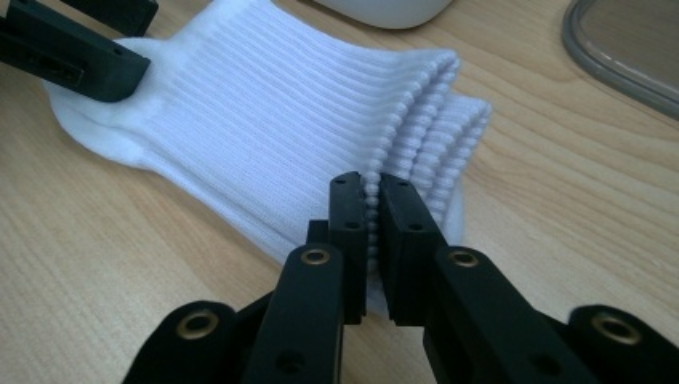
the surface at (654,245) depth: 121 millimetres
the surface at (354,266) depth: 74 millimetres
the surface at (23,114) depth: 145 millimetres
